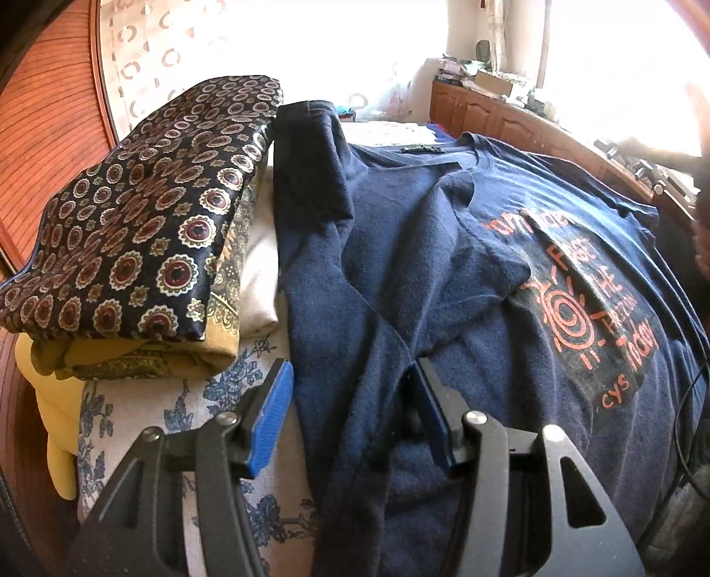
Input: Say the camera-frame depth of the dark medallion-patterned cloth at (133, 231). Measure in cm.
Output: 8.5 cm
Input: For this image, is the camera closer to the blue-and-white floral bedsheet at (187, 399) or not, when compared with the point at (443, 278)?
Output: yep
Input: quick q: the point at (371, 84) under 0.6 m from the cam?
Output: nope
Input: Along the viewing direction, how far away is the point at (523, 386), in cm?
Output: 11.3 cm
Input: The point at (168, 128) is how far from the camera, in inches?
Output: 6.5 in
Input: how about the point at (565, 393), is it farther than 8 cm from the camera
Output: yep
